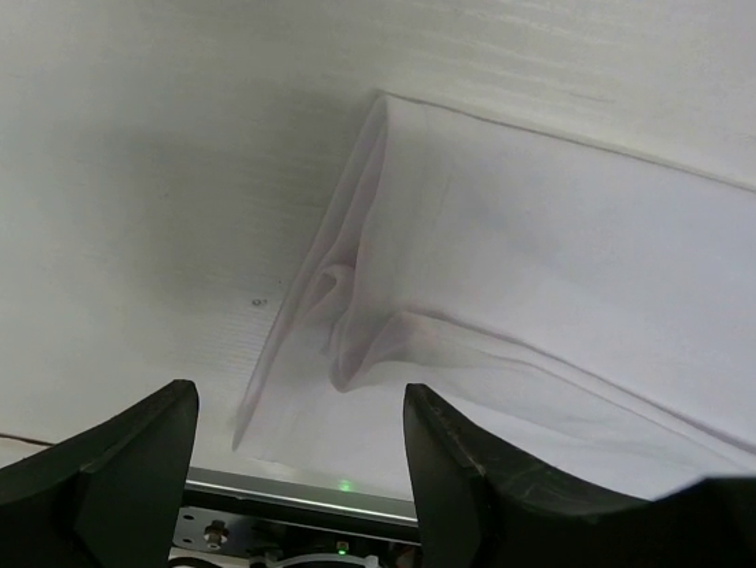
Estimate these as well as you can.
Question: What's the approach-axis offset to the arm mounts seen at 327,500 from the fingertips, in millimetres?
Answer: 36 millimetres

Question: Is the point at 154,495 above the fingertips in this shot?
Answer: no

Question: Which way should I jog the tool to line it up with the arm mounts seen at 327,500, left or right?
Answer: right

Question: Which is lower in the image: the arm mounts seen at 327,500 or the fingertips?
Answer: the arm mounts seen at 327,500

